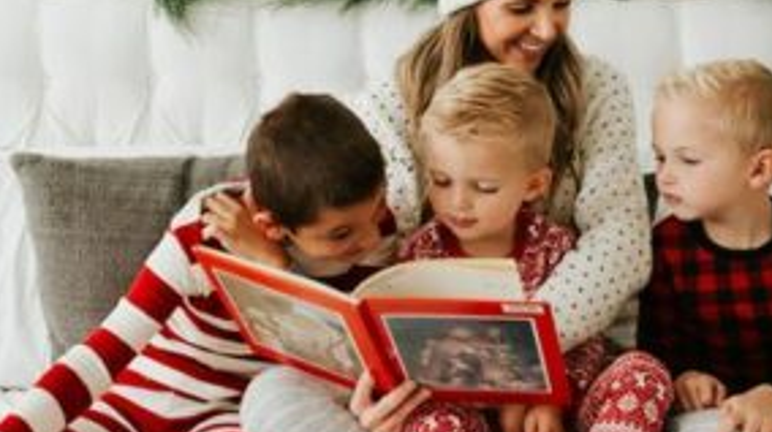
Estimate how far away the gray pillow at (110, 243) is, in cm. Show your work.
Opposite edges: (11, 167), (240, 167)
Physical size ≈ 28.7 cm
Size in the image = 240 − 11 = 229 px
Focal length ≈ 1600 px
Depth = focal length × physical size ÷ size in the image = 1600 × 28.7 ÷ 229 = 200.5 cm
